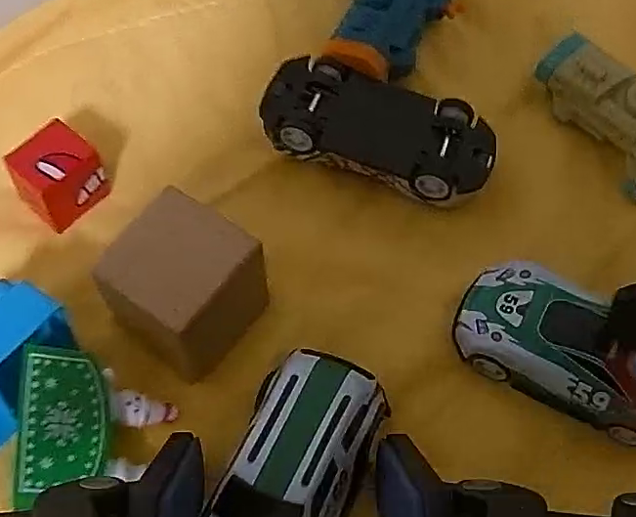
In camera coordinates, the black upturned car @ 376,131 has a depth of 194 mm.
The real-world distance between the red cube @ 56,173 and the blue toy train @ 392,12 is approximately 111 mm.
Seen from the camera, the red cube @ 56,173 lies at a depth of 184 mm.
Comparing the green card @ 59,424 with the blue toy train @ 392,12, the nearer to the camera is the green card.
